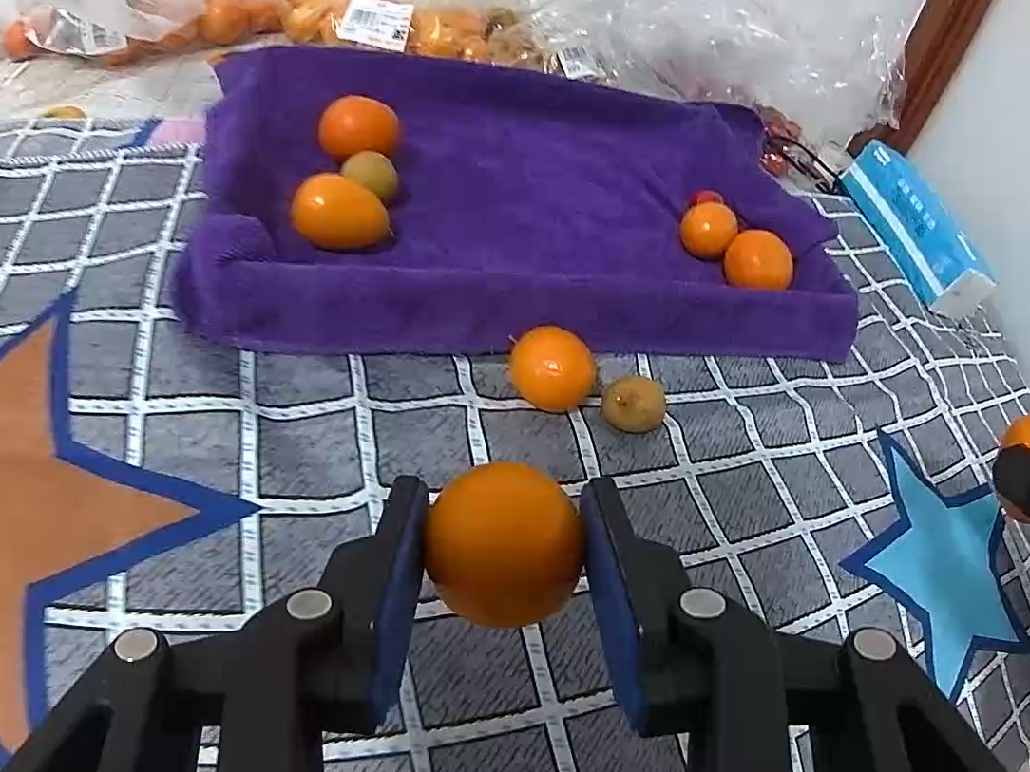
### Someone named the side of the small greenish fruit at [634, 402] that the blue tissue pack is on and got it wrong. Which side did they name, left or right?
left

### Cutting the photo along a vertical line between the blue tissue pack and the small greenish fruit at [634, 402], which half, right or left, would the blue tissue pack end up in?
right

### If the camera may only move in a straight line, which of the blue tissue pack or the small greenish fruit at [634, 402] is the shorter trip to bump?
the small greenish fruit

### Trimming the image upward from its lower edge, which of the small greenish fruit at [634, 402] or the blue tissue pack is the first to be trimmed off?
the small greenish fruit

